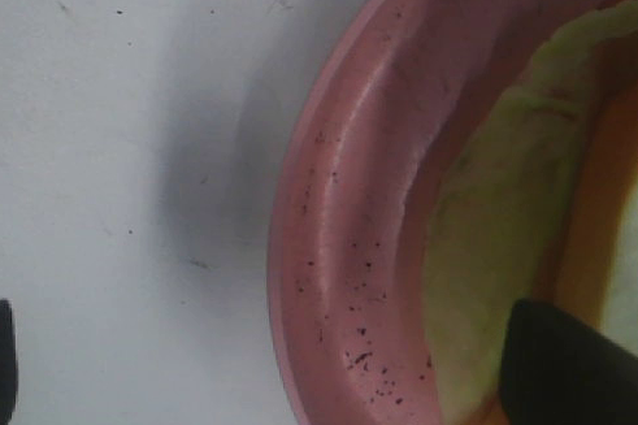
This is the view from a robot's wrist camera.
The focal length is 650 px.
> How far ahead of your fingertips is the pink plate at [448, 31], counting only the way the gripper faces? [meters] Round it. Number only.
0.07
